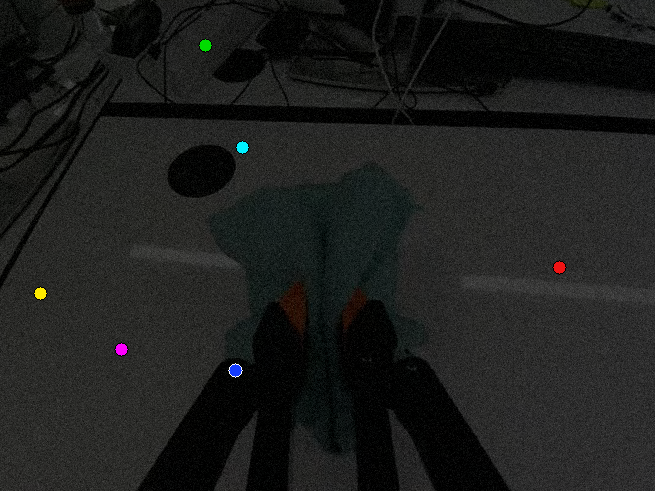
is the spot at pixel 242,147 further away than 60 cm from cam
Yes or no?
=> no
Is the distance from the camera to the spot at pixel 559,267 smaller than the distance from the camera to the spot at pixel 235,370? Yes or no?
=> no
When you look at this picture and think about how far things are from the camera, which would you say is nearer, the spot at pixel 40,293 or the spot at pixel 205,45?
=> the spot at pixel 40,293
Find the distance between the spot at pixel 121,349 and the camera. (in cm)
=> about 27.3 cm
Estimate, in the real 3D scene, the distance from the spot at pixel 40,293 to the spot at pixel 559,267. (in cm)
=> about 55.8 cm
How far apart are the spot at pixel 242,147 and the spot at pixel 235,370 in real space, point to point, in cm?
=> about 34.2 cm
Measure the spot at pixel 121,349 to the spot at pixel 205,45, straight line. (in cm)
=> about 43.1 cm
